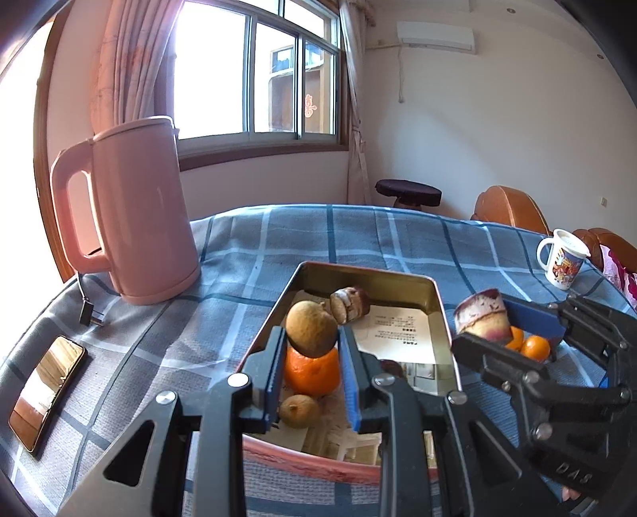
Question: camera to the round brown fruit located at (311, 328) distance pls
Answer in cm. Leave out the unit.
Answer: 11.0

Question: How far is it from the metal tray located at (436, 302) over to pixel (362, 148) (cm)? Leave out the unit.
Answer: 232.2

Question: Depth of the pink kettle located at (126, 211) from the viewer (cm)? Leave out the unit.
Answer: 21.8

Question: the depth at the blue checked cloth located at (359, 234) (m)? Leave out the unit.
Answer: 0.369

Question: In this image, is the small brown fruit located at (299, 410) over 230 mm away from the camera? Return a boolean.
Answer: False

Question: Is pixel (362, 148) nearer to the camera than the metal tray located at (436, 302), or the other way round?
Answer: metal tray located at (436, 302)

